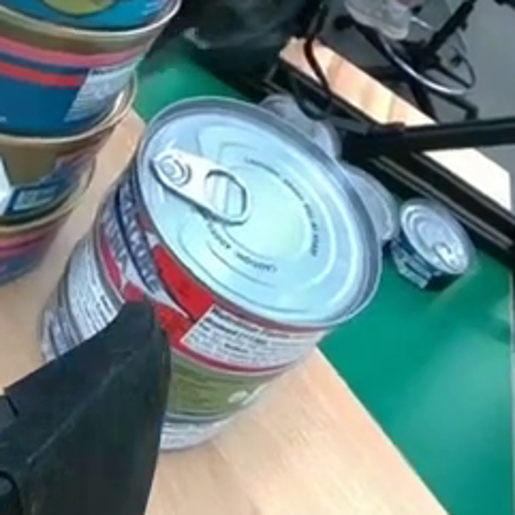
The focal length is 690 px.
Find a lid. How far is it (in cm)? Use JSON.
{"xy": [248, 199], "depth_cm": 20.5}
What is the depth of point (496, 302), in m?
0.687
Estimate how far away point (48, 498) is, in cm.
6.4
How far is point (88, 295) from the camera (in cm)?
21.5
